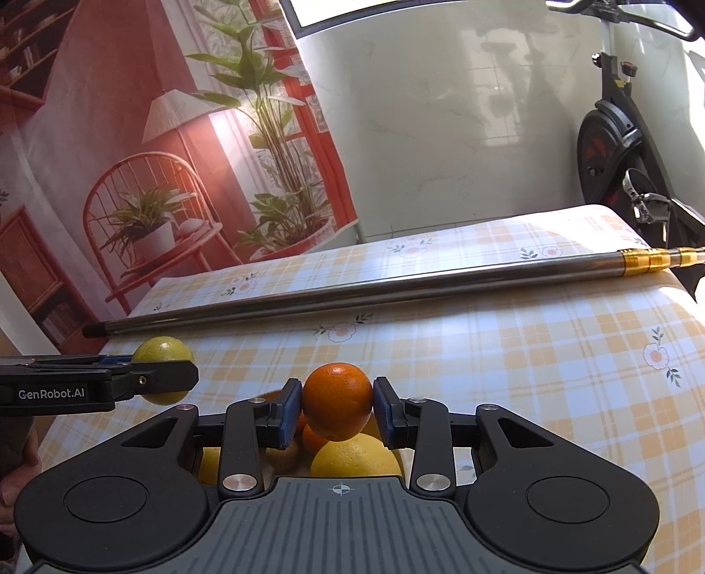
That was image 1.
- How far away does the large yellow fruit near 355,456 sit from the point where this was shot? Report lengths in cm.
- about 18.3cm
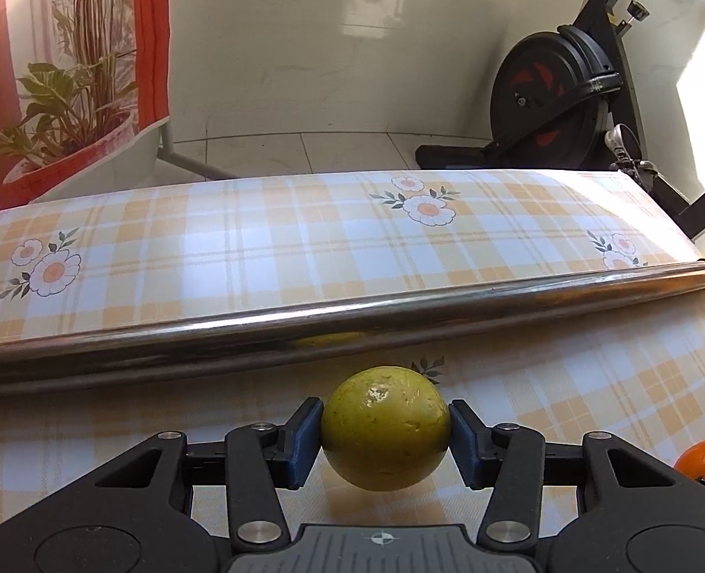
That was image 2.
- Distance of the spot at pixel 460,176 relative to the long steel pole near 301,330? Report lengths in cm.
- about 23.1cm
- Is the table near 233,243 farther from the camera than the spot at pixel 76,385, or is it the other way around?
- the table near 233,243
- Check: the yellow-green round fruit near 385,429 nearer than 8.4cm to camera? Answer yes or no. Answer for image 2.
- no
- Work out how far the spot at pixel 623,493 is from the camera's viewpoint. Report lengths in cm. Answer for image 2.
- about 5.8cm
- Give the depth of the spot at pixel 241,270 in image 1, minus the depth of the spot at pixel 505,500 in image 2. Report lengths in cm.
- 50.5cm
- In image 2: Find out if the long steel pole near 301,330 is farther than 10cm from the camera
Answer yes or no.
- yes
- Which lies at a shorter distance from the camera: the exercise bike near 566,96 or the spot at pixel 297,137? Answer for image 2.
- the exercise bike near 566,96
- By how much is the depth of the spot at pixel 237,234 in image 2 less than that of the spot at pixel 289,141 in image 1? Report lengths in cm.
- 73.7cm
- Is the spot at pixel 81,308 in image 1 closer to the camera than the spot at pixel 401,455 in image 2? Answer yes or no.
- no
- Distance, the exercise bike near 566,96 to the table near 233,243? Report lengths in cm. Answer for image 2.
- about 95.8cm
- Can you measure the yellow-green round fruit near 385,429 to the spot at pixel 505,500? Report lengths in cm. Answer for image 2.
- about 5.5cm
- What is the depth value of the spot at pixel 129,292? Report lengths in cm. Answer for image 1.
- about 91.1cm
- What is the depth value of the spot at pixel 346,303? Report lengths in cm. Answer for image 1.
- about 36.6cm
